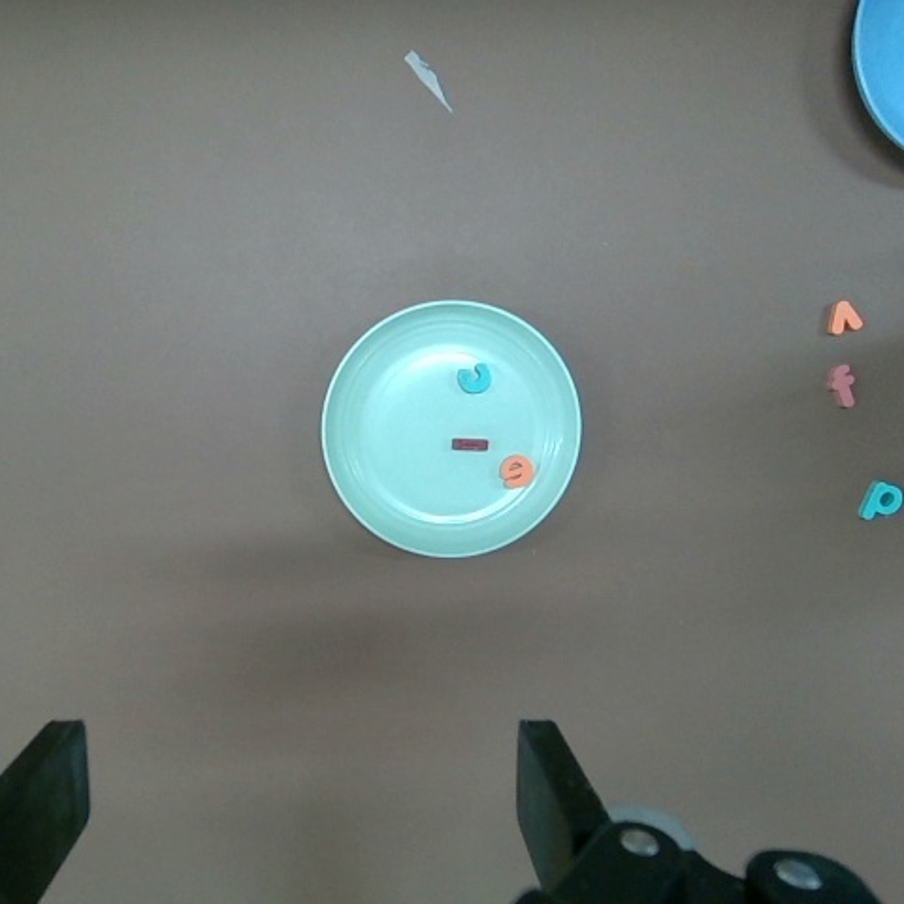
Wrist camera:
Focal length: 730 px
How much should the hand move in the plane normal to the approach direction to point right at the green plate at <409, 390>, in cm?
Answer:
The gripper should go 5.6 centimetres to the right and 8.0 centimetres up.
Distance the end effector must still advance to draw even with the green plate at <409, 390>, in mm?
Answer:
Approx. 417 millimetres.
